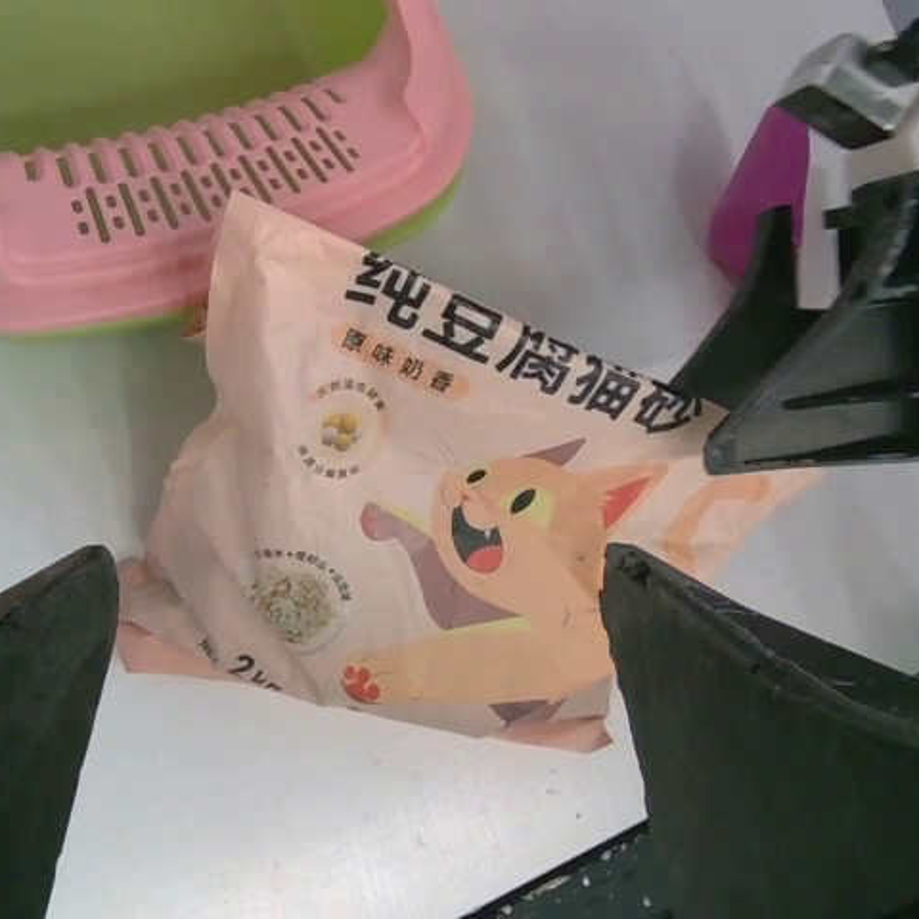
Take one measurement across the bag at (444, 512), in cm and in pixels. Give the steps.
True span ~ 16.5 cm
Opposite edges: (357, 706), (528, 326)
Span in pixels = sqrt((528 - 357)**2 + (706 - 326)**2) = 417 px
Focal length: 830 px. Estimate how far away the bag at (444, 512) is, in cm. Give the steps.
Depth = focal length * true span / span in pixels = 830 * 16.5 / 417 = 32.8 cm
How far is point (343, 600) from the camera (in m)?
0.32
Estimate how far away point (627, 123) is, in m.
0.55
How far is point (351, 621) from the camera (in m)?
0.32
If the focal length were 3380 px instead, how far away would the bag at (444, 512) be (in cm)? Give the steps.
Depth = focal length * true span / span in pixels = 3380 * 16.5 / 417 = 133.7 cm
